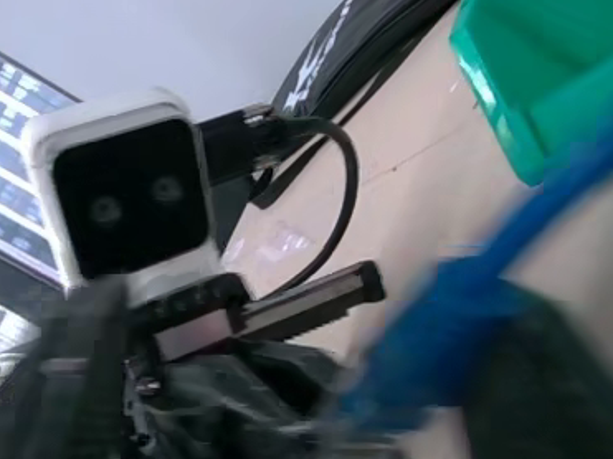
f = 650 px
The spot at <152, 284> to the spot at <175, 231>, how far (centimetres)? Looks like 1.8 centimetres.
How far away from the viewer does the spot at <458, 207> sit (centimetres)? 30.7 centimetres or so.
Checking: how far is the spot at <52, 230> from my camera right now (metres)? It's 0.178 metres away.
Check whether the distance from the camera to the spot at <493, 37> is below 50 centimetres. yes
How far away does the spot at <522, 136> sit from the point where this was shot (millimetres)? Around 223 millimetres.
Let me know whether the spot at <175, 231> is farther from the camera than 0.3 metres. no
